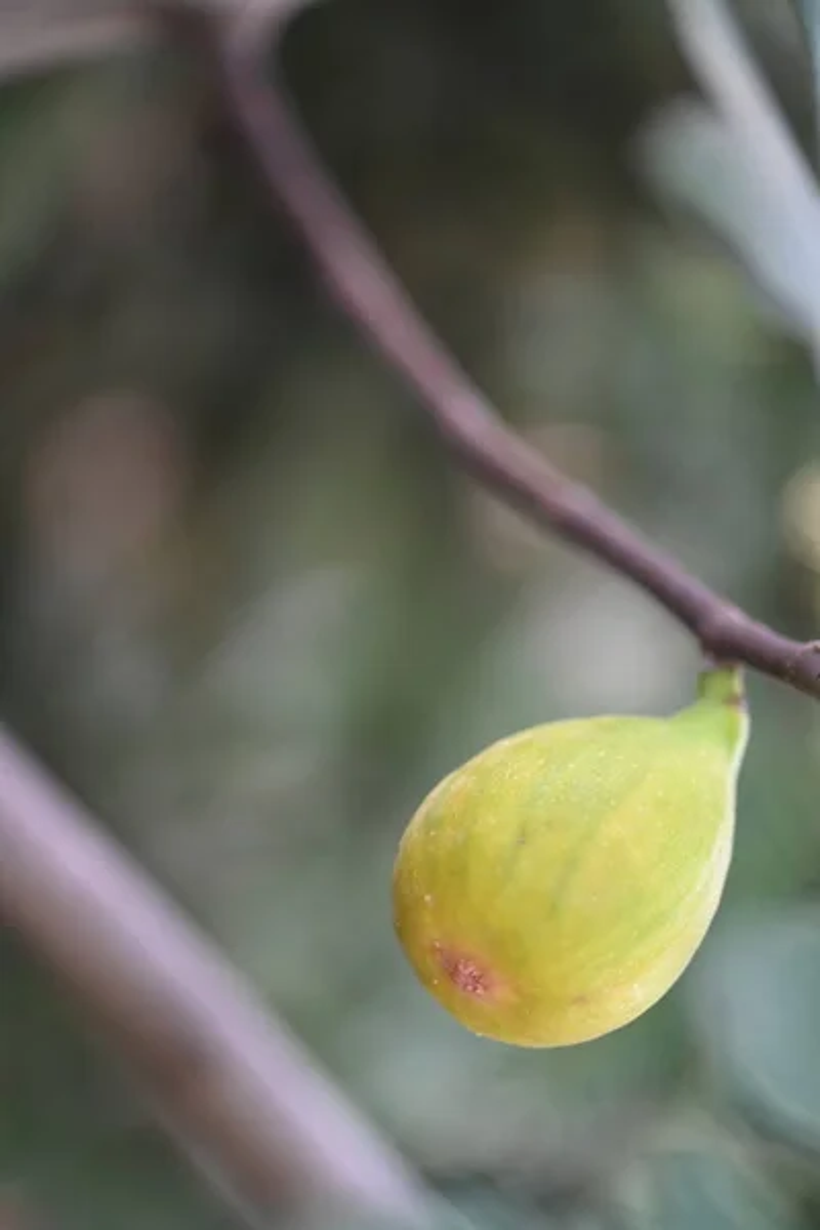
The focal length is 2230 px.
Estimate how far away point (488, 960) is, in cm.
26.0
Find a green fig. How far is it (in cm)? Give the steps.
Position in the image: (575, 870)
Opposite edges: (435, 997), (743, 706)
Size in pixels = √((743 - 435)² + (997 - 706)²) = 424 px
Real size ≈ 5.0 cm
Distance from the camera = focal length · real size / size in pixels = 2230 · 5.0 / 424 = 26.3 cm
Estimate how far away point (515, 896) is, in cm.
25.9
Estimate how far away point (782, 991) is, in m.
0.314
